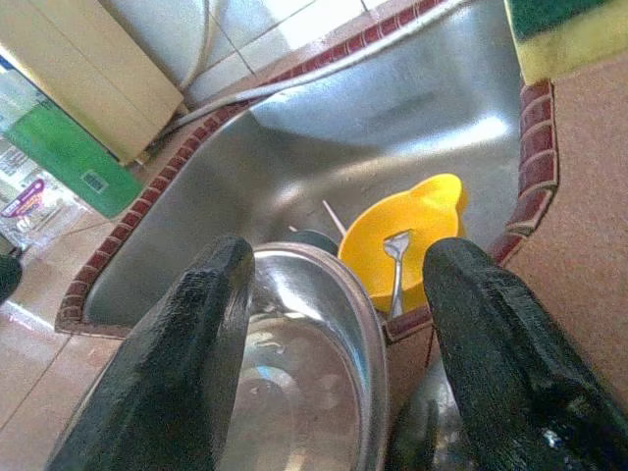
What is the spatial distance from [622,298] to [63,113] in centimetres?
49.8

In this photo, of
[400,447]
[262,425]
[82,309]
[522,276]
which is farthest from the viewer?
[82,309]

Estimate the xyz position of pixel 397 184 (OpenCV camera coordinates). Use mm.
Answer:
(93, -53, 441)

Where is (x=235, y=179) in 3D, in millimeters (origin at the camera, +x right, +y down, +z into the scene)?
(-106, -71, 527)

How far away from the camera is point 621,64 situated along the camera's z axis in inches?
6.38

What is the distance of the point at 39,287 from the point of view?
0.452m

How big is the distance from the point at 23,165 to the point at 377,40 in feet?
2.098

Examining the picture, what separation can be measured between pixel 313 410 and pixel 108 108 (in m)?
0.488

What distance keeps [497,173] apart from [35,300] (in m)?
0.489

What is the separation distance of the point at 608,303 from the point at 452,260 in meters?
0.052

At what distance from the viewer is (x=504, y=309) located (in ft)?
0.224

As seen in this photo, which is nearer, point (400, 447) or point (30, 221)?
point (400, 447)

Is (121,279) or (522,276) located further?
(121,279)

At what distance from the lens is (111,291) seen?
0.390 metres

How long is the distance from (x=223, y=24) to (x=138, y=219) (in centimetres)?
27.7

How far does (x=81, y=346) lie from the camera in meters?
0.280

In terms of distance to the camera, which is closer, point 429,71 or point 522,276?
point 522,276

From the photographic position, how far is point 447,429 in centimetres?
9.8

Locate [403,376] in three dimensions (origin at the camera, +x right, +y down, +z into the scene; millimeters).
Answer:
(29, 46, 126)

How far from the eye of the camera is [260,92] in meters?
0.467

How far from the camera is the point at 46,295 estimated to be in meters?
0.413

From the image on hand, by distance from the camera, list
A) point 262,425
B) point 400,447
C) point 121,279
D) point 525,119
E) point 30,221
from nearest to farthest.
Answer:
point 400,447 → point 262,425 → point 525,119 → point 121,279 → point 30,221

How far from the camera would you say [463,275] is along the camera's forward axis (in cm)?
8.2
